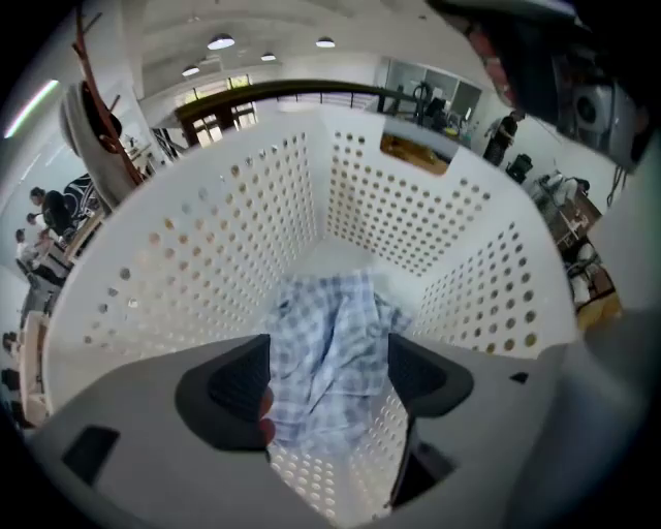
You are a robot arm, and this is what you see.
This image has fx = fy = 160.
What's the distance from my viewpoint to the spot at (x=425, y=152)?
549 millimeters from the camera.
